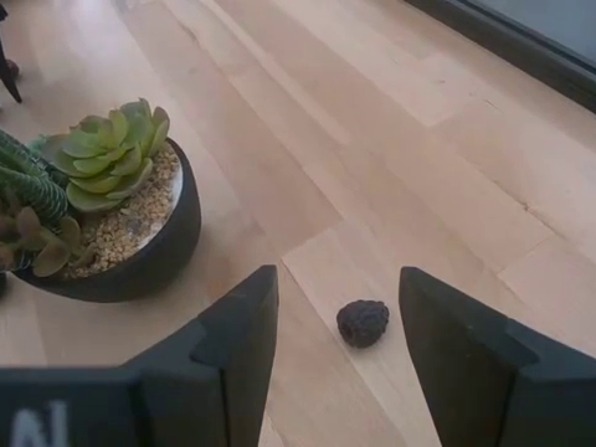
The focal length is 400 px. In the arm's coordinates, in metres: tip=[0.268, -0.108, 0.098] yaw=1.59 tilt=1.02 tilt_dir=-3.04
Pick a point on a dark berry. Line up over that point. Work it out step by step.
Dark berry: pixel (363, 322)
Spot straight below the gripper: (355, 396)
Gap right in the picture ≈ 0.007 m
Gap up in the picture ≈ 0.032 m
Picture right, in the arm's axes = (cos(yaw), sin(yaw)) = (cos(1.59), sin(1.59)) = (-0.019, 1.000)
Picture up, in the arm's axes = (-sin(yaw), cos(yaw)) = (-1.000, -0.019)
Move = gap right * picture right + gap up * picture up = 0.007 * (-0.019, 1.000) + 0.032 * (-1.000, -0.019) = (-0.032, 0.006) m
Goal = tip + move = (0.268, -0.108) + (-0.032, 0.006) = (0.236, -0.102) m
Distance to move = sqrt((-0.032)^2 + 0.006^2) = 0.033 m
Lined up before moving (within 0.02 m)? 0.033 >= 0.02, so no
